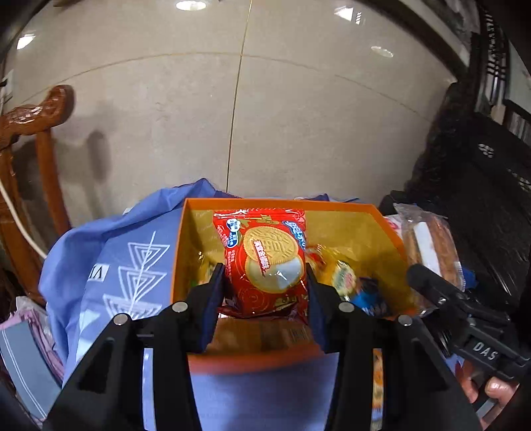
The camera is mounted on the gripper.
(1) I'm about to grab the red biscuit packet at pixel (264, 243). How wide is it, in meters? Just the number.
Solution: 0.044
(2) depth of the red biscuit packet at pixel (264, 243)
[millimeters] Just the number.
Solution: 118
